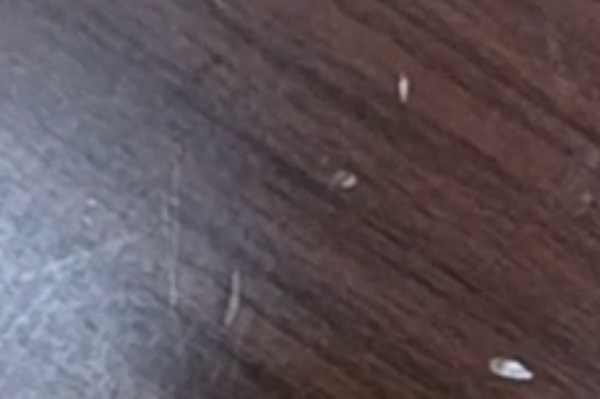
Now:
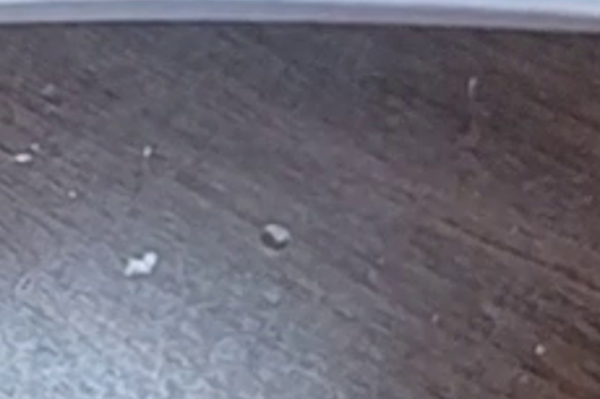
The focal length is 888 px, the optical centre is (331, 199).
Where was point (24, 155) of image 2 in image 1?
out of view
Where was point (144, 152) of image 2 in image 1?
out of view
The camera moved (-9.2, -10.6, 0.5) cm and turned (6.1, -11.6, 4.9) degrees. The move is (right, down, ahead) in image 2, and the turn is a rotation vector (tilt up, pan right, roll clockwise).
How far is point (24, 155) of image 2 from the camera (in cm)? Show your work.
Match in image 1: out of view, so can't triangulate
Depth ≈ 12.1 cm
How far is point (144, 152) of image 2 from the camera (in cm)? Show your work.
Match in image 1: out of view, so can't triangulate
Depth ≈ 11.8 cm
